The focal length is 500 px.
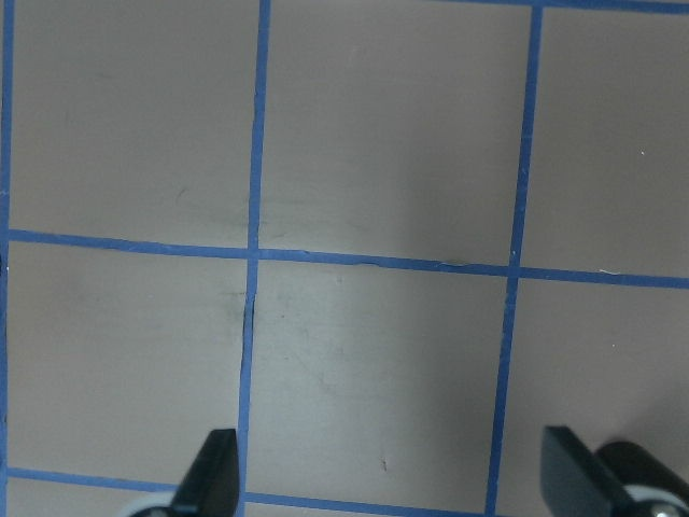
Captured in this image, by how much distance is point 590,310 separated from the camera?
454 millimetres

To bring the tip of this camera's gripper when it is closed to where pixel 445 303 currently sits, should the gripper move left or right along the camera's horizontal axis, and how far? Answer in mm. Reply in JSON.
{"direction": "right", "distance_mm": 77}

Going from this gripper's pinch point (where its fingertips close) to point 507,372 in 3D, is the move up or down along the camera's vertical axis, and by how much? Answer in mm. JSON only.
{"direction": "down", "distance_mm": 48}

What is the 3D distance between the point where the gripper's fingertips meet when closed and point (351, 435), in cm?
33.4

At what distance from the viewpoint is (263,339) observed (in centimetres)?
47.1

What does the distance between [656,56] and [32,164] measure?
575mm

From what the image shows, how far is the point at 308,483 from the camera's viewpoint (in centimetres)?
48.1

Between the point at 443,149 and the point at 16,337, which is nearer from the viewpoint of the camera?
the point at 443,149

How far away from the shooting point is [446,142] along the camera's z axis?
1.470 feet

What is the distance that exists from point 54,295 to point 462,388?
399mm

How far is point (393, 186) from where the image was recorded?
0.454 metres

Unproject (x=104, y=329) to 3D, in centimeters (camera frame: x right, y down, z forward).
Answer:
(-23.5, 6.9, 47.9)

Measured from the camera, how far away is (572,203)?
44.7 cm

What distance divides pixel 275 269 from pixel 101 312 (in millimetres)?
174

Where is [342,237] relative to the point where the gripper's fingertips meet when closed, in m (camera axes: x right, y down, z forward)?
(-0.018, -0.077, 0.299)

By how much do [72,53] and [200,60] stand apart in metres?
0.121

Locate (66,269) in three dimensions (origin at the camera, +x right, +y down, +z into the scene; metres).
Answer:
(-0.271, 0.012, 0.476)

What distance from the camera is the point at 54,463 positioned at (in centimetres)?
49.3

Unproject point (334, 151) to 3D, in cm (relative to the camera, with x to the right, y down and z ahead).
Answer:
(-1.4, -9.7, 45.4)

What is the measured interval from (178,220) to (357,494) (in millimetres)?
313

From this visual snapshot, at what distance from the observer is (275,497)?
0.484 metres

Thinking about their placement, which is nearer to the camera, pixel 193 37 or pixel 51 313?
pixel 193 37

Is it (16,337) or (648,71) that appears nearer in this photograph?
(648,71)

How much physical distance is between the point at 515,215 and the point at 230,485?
14.79 inches

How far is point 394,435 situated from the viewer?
0.473 meters
